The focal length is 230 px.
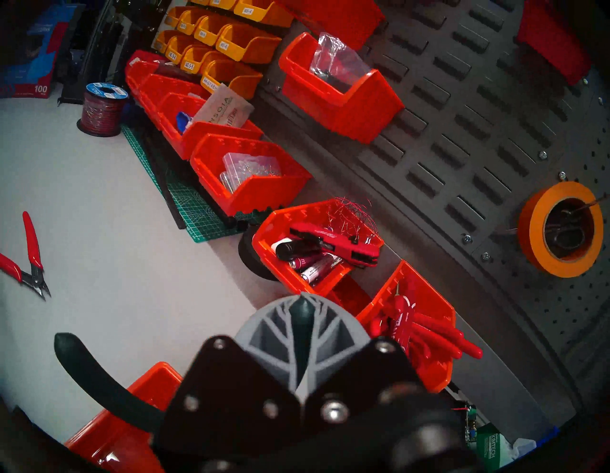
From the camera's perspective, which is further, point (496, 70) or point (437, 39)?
point (437, 39)

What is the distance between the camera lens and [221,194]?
28.7 centimetres

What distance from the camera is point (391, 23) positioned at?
30.0cm

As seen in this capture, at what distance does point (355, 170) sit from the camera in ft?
1.243

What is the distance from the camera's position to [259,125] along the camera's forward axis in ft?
1.558

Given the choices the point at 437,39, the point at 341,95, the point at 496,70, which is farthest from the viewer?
the point at 437,39

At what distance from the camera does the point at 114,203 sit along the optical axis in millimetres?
319

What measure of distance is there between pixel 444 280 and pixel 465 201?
0.401ft

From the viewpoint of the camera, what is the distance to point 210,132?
0.338 meters

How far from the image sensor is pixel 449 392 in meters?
0.356

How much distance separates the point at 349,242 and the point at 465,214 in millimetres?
191

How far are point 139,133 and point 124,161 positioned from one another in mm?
140

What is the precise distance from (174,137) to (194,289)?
0.228m

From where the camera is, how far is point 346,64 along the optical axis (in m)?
0.255

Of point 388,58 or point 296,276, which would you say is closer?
point 296,276

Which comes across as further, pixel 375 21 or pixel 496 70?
pixel 375 21

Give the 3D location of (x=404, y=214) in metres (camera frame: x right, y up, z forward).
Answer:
(0.160, 0.031, 0.351)

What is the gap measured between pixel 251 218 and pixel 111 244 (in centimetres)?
24.8

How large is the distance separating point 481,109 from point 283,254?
323mm

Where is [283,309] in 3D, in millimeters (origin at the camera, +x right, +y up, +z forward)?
(-8, -32, 97)

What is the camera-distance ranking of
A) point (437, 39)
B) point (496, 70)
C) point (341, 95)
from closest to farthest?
point (341, 95)
point (496, 70)
point (437, 39)

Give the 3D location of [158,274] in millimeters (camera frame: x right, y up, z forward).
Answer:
(-182, -51, 282)

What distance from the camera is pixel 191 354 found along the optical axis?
23.6cm
